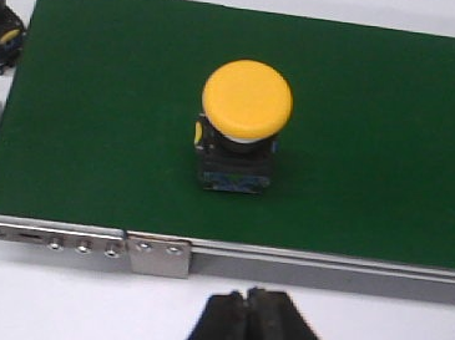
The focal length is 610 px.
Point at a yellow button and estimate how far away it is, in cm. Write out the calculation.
Position in the image: (247, 99)
Opposite edges: (202, 99), (292, 99)
Size in pixels = 292 - 202 = 90 px
Physical size ≈ 4.0 cm
Distance from the camera = focal length × physical size / size in pixels = 610 × 4.0 / 90 = 27.1 cm
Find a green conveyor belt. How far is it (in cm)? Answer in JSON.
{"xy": [446, 152], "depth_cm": 34.5}
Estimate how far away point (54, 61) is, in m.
0.342
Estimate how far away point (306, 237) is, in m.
0.317
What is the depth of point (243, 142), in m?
0.276
